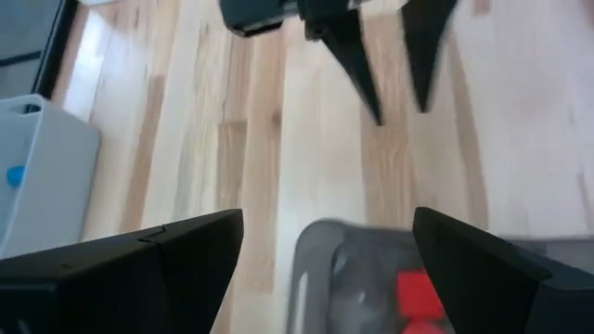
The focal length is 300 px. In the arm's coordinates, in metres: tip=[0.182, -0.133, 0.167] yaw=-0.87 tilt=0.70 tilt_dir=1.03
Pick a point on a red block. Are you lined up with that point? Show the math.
Red block: pixel (418, 298)
Where the gripper would land if lowered straight down: (364, 248)
Offset right in the image ~ 0.040 m
Offset up in the image ~ -0.039 m
Image right, in the arm's axes = (cos(yaw), sin(yaw)) = (cos(-0.87), sin(-0.87)) = (0.645, -0.764)
Image up, in the arm's axes = (-sin(yaw), cos(yaw)) = (0.764, 0.645)
Move = offset right * image right + offset up * image up = 0.040 * (0.645, -0.764) + (-0.039) * (0.764, 0.645) = (-0.004, -0.056) m
Goal = tip + move = (0.182, -0.133) + (-0.004, -0.056) = (0.178, -0.189) m
Length of the move = sqrt((-0.004)**2 + (-0.056)**2) = 0.056 m
Lined up (within 0.02 m)? 0.056 >= 0.02, so no
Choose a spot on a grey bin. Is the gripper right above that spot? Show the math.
Grey bin: pixel (48, 140)
Where the gripper would land if lowered straight down: (364, 248)
Offset right in the image ~ -0.350 m
Offset up in the image ~ 0.124 m
Image right, in the arm's axes = (cos(yaw), sin(yaw)) = (cos(-0.87), sin(-0.87)) = (0.645, -0.764)
Image up, in the arm's axes = (-sin(yaw), cos(yaw)) = (0.764, 0.645)
Move = offset right * image right + offset up * image up = -0.350 * (0.645, -0.764) + 0.124 * (0.764, 0.645) = (-0.131, 0.347) m
Goal = tip + move = (0.182, -0.133) + (-0.131, 0.347) = (0.051, 0.214) m
Length of the move = sqrt((-0.131)**2 + 0.347**2) = 0.371 m
Lined up (within 0.02 m)? 0.371 >= 0.02, so no
